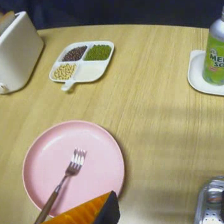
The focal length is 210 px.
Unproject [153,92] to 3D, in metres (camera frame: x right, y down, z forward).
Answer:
(0.082, -0.045, 0.406)

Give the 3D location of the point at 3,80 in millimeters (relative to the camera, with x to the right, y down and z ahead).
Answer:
(-278, -85, 465)

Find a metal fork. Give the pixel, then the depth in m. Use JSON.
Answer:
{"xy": [64, 181], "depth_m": 0.342}

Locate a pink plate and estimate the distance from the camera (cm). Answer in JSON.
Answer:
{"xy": [96, 155], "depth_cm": 35.4}

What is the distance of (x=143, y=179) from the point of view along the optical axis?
314mm

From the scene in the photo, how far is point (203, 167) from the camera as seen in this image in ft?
0.970

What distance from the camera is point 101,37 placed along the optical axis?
55.8 cm

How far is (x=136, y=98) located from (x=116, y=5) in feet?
1.379

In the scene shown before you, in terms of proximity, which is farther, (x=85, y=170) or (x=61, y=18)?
(x=61, y=18)

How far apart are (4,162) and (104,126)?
248 millimetres

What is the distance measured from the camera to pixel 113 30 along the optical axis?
56.6 cm

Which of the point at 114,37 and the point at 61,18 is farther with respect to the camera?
the point at 61,18

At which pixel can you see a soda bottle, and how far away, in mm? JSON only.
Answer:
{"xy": [222, 47], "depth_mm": 283}

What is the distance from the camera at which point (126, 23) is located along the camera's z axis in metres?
0.660

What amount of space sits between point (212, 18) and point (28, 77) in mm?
557

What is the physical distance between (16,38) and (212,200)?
1.819 feet

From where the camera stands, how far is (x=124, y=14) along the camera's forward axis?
0.629m

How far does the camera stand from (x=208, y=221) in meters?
0.232

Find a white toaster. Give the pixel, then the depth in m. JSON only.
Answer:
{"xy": [8, 55], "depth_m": 0.426}

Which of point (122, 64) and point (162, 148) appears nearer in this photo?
point (162, 148)

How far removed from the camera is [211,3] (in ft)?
1.547

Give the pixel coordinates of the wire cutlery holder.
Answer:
(217, 205)
